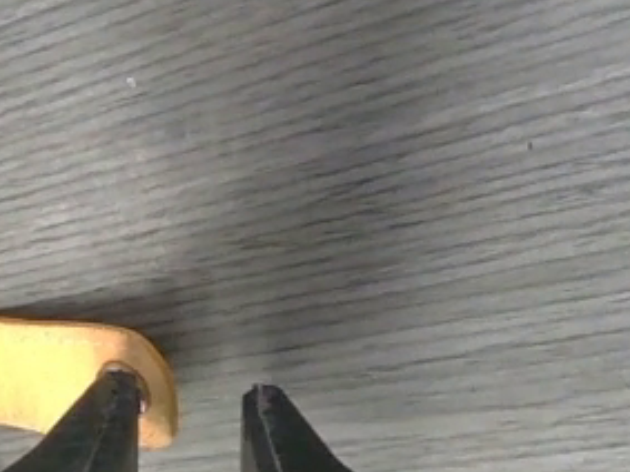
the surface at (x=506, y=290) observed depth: 141 millimetres.
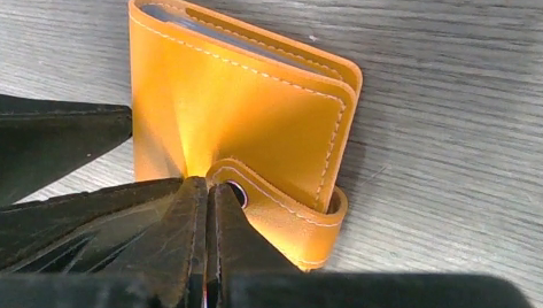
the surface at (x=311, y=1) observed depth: 130 millimetres.
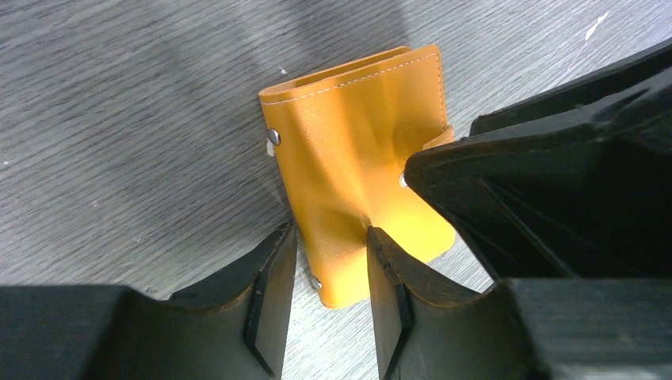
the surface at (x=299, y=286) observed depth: 167 millimetres.
